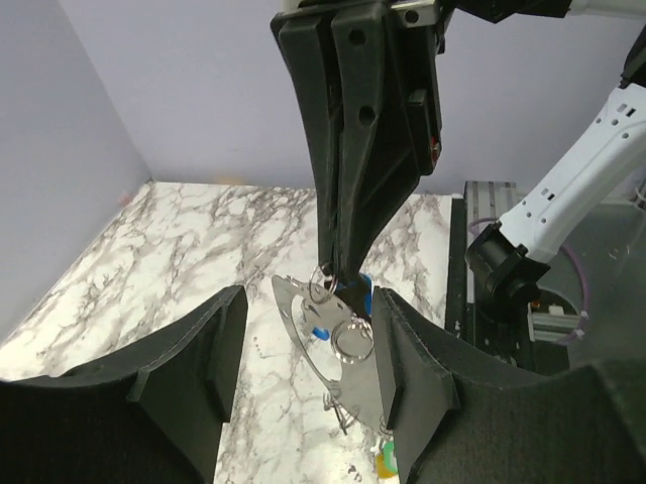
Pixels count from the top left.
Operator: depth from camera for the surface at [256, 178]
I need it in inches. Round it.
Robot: That's 36 in.
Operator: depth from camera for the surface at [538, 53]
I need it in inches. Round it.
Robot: That's 24 in.
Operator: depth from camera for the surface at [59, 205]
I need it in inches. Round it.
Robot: That's 30 in.
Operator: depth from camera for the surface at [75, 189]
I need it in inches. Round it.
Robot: That's 31 in.
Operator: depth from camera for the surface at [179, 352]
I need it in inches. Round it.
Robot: That's 3 in.
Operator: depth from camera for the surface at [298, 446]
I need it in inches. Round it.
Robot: That's 19 in.
